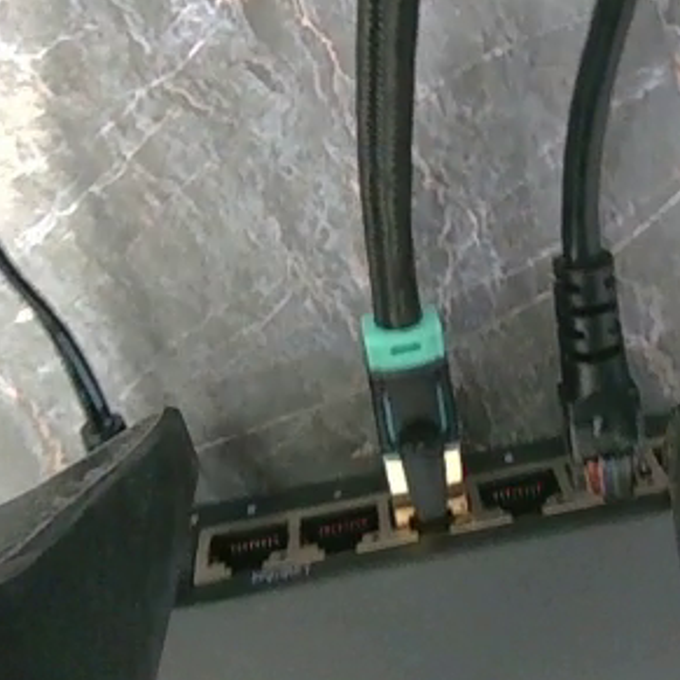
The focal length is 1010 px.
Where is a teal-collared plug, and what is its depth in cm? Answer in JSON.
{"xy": [412, 393], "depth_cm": 14.5}
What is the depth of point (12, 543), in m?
0.09
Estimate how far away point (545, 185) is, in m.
0.15
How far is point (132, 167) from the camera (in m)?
0.14
